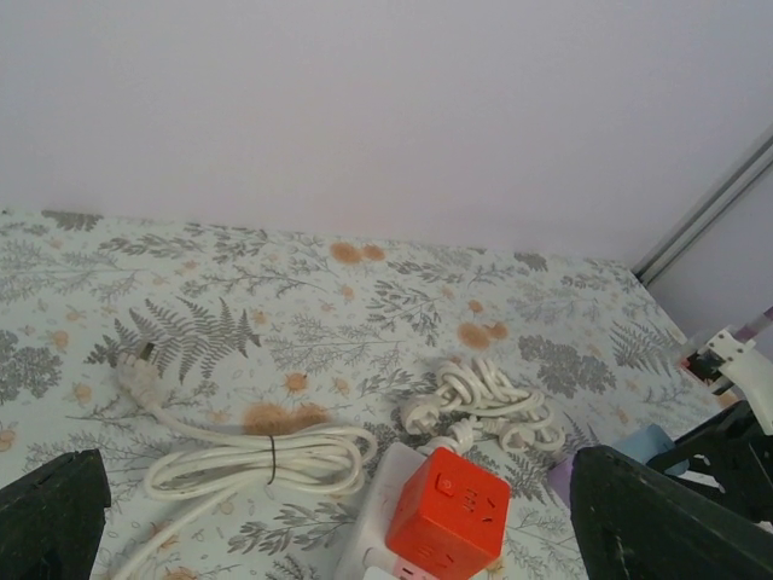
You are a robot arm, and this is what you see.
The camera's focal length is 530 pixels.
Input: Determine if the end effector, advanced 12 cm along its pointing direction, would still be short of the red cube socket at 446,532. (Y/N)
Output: Y
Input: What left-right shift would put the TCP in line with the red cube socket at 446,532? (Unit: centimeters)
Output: Right 7.3 cm
